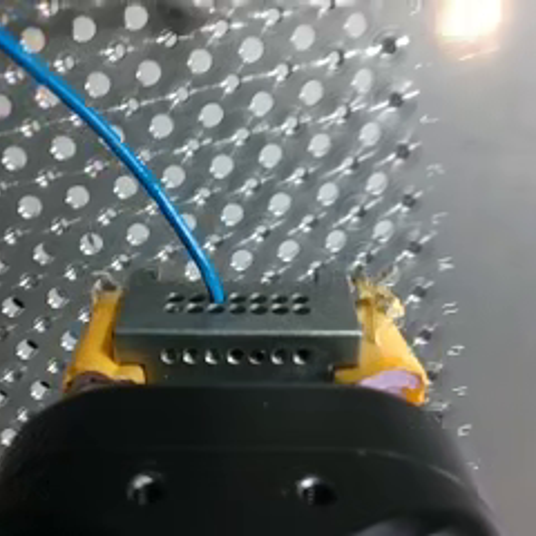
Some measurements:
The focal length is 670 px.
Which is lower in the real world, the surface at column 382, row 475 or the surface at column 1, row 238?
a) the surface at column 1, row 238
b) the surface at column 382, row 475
a) the surface at column 1, row 238
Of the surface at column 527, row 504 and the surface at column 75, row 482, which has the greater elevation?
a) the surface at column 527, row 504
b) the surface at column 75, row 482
b) the surface at column 75, row 482
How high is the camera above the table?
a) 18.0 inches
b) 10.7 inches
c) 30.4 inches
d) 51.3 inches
b) 10.7 inches
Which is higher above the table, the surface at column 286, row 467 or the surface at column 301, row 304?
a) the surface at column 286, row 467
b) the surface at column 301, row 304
a) the surface at column 286, row 467
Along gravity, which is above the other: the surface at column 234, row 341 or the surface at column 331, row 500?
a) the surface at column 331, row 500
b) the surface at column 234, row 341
a) the surface at column 331, row 500
